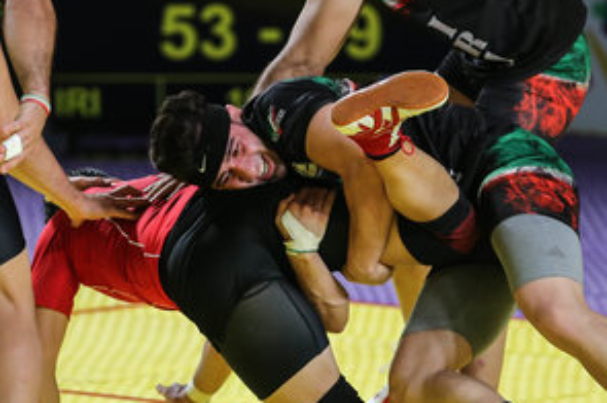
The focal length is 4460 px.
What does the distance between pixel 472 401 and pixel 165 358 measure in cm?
431

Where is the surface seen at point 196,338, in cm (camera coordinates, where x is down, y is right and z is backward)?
(48, -37, -1548)

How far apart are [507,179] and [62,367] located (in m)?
3.63

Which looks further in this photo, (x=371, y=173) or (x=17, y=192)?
(x=17, y=192)

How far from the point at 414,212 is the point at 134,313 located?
561 centimetres

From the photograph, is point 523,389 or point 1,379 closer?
point 1,379

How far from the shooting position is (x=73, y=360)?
14.6 meters

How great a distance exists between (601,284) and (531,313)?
7.45 m

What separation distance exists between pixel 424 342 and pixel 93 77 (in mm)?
12295

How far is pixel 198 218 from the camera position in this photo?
436 inches

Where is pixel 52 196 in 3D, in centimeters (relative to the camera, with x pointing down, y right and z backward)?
(-1, -61, -1090)

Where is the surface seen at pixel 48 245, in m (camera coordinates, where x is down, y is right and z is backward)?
(0.12, -0.67, -11.72)

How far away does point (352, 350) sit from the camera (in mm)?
15016

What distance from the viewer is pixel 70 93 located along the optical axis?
23191mm

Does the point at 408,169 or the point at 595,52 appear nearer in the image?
the point at 408,169

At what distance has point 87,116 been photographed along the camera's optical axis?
2323 centimetres

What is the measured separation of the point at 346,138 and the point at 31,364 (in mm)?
1238

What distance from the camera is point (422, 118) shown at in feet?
37.0

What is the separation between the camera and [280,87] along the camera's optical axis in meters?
11.0

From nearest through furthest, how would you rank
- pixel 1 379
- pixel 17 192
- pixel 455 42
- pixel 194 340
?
1. pixel 1 379
2. pixel 455 42
3. pixel 194 340
4. pixel 17 192

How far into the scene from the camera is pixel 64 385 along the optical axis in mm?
13791

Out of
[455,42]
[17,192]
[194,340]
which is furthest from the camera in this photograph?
[17,192]

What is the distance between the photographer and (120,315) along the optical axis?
16260 mm
